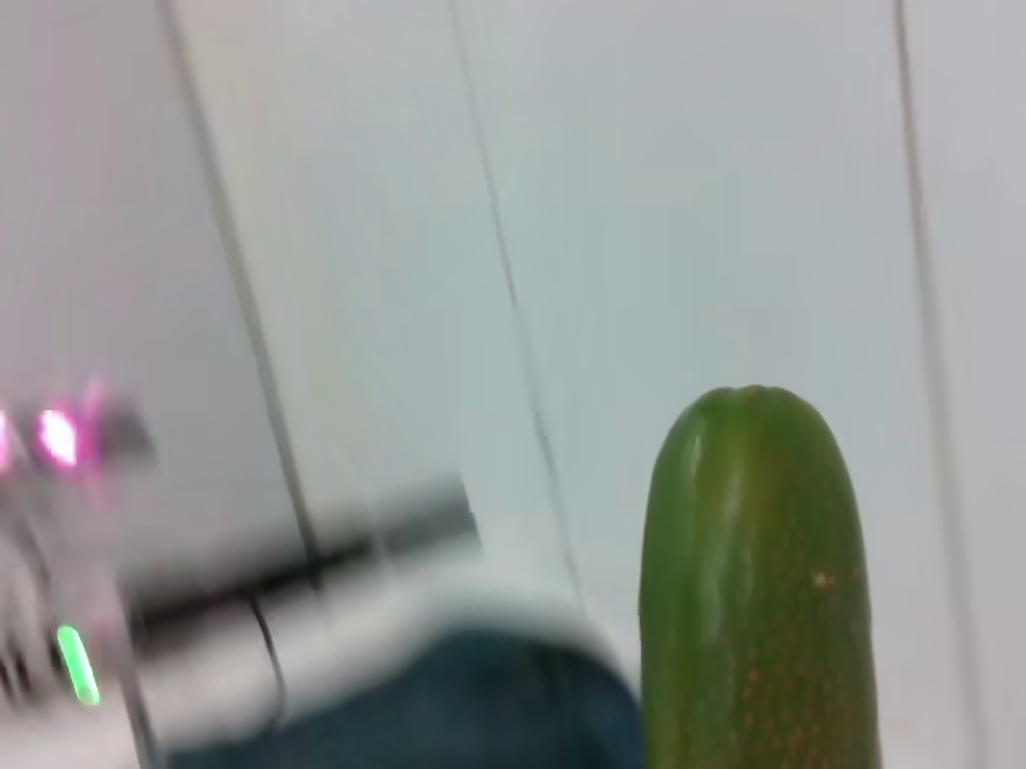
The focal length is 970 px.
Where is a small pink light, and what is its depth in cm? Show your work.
Position in the image: (58, 436)
Edges: (58, 410), (58, 463)
Apparent span = 463 - 410 = 53 px
Physical span ~ 8.0 cm
Depth = focal length * physical span / apparent span = 970 * 8.0 / 53 = 146.4 cm
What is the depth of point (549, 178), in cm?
72.1
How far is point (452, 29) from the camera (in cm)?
75.4
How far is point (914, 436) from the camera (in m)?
0.539
